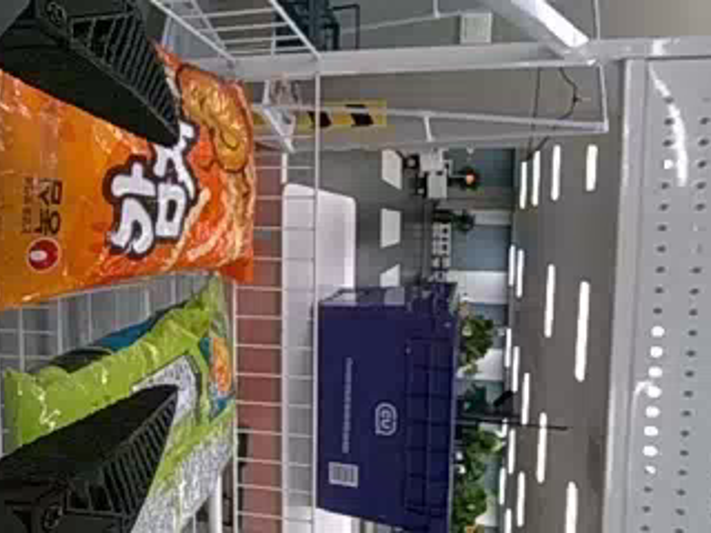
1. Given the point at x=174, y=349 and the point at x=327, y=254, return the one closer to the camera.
The point at x=174, y=349
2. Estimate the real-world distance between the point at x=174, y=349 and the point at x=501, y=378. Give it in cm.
743 centimetres
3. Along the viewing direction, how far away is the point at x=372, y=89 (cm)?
208 centimetres
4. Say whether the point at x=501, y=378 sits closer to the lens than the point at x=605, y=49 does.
Nope
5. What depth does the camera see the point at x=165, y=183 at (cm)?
27 centimetres
